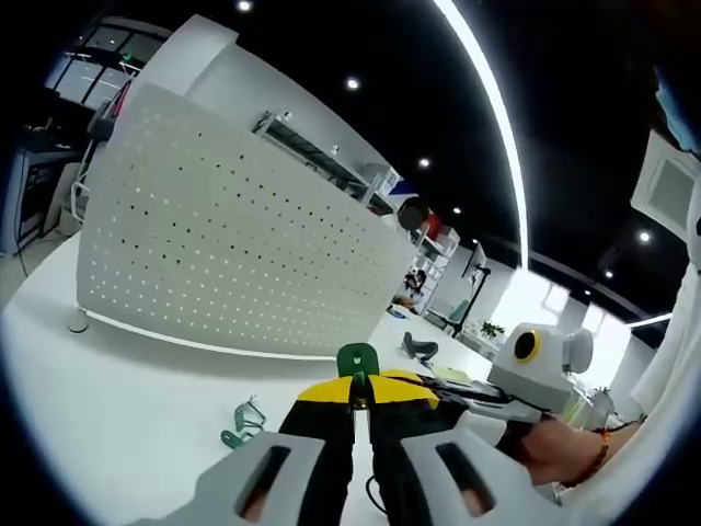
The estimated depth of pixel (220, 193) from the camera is 284mm.
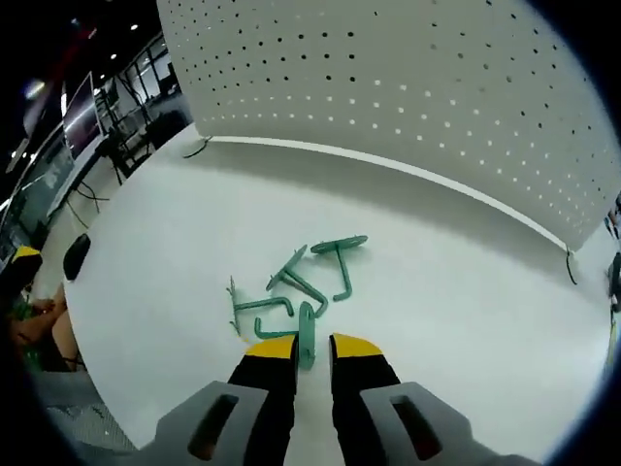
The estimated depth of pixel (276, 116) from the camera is 233mm.
